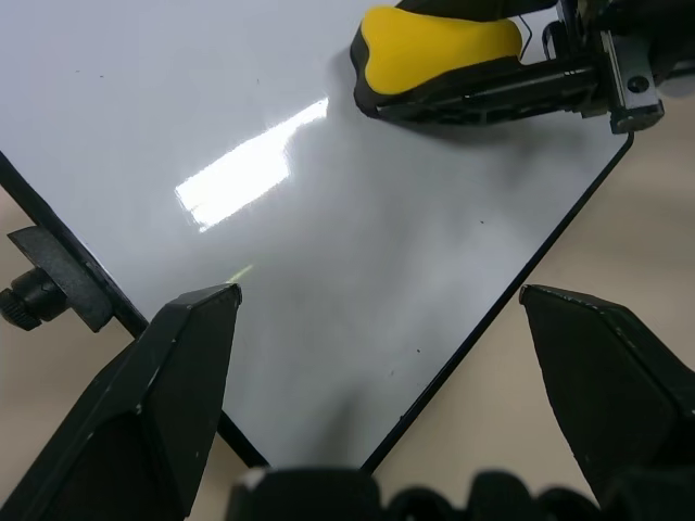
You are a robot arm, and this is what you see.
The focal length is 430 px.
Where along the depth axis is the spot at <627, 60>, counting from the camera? Roughly 140 mm from the viewpoint.
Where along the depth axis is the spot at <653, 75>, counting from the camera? Roughly 146 mm from the viewpoint.
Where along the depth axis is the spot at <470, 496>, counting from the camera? Roughly 60 mm from the viewpoint.
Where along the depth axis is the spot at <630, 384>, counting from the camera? Roughly 67 mm from the viewpoint.
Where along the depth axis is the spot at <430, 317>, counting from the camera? Roughly 155 mm from the viewpoint.
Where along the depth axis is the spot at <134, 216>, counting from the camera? Roughly 116 mm from the viewpoint.
